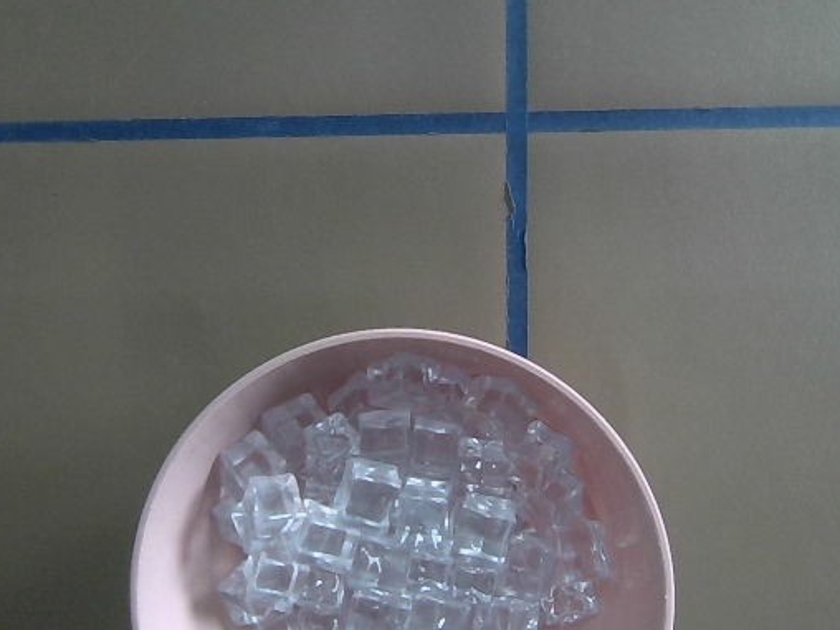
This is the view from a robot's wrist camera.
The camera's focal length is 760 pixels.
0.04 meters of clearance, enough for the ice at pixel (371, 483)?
Yep
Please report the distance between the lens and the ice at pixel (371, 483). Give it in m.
0.309 meters
